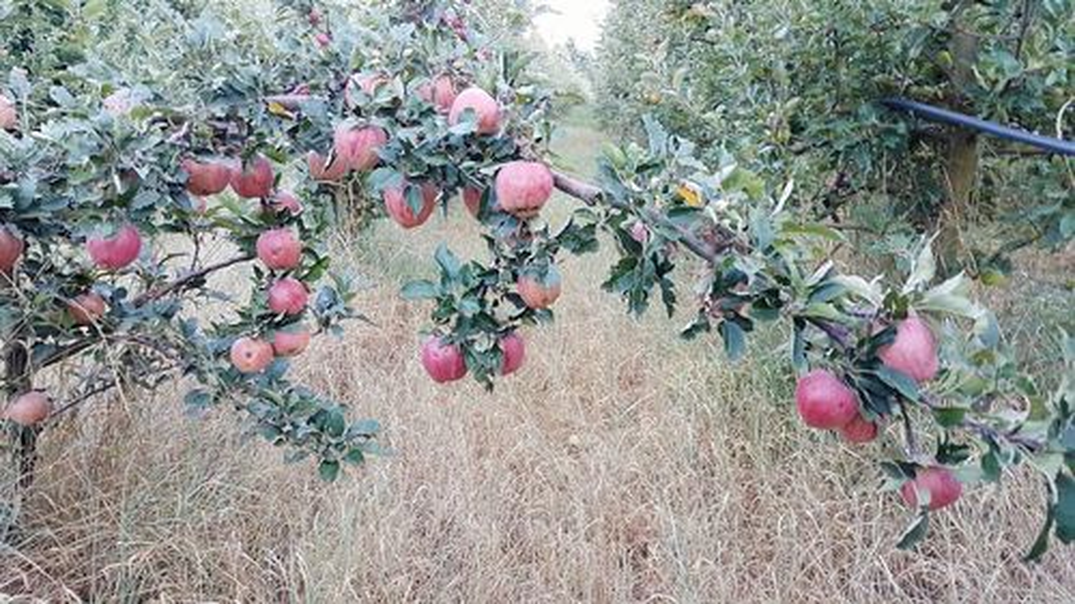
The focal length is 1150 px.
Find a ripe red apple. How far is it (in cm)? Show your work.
Position in the image: (934, 486)
Opposite edges: (899, 491), (962, 484)
Size in the image = √((962 - 899)² + (491 - 484)²) = 63 px
True size ≈ 7.1 cm
Distance = focal length × true size / size in the image = 1150 × 7.1 / 63 = 129.6 cm
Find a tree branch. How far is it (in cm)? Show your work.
Position in the image: (646, 216)
Opposite edges: (553, 177), (740, 246)
Size in the image = √((740 - 553)² + (246 - 177)²) = 199 px
True size ≈ 24.8 cm
Distance = focal length × true size / size in the image = 1150 × 24.8 / 199 = 143.3 cm
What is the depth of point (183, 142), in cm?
164.4
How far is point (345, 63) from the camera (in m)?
1.647
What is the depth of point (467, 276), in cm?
162.8
